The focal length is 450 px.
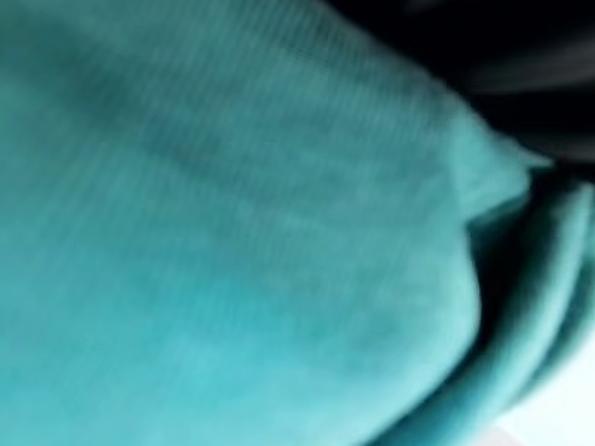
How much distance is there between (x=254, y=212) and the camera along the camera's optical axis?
5.6cm

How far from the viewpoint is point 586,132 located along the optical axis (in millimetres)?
67

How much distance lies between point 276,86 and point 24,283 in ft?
0.116

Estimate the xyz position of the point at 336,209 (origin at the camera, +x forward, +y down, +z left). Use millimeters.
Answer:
(59, -2, -5)

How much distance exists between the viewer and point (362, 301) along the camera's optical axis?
0.061 metres

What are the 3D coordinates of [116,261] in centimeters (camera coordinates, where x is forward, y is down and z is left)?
(5.2, 0.4, 2.0)

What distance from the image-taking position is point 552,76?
61 mm

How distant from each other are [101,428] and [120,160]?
0.033m

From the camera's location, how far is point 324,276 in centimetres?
5.9

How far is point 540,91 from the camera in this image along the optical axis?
0.064m

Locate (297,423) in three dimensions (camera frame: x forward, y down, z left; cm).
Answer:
(6.4, 2.9, 0.0)

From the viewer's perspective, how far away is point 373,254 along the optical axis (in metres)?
0.061

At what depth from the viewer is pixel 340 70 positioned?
58mm

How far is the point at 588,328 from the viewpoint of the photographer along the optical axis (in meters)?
0.081

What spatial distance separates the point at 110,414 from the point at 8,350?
14mm

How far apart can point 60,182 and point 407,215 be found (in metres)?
0.042
